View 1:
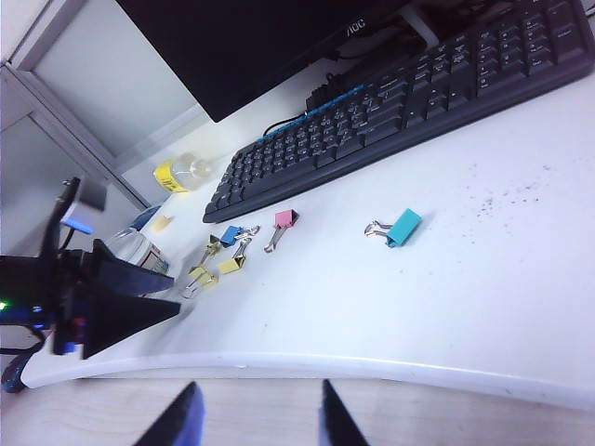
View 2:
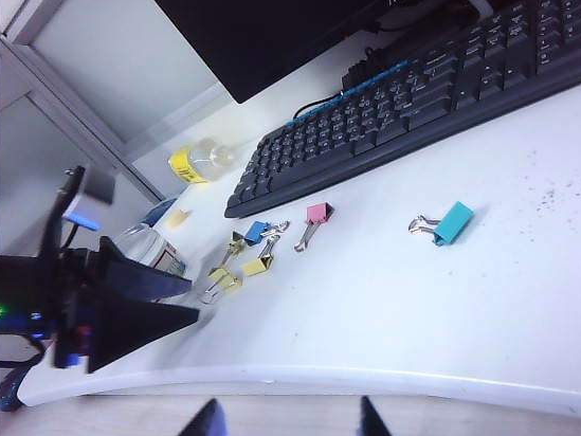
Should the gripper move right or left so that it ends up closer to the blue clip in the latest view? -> right
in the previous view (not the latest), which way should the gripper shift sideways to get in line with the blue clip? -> right
